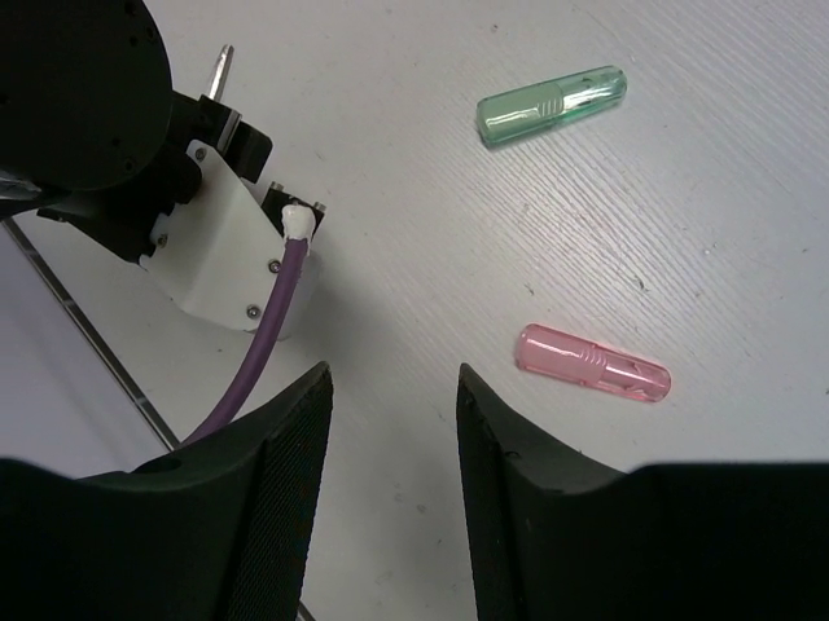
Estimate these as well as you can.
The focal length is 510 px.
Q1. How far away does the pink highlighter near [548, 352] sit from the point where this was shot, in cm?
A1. 29.0 centimeters

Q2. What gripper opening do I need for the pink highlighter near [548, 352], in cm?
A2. 2.4 centimeters

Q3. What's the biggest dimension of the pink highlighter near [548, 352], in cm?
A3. 8.6 centimeters

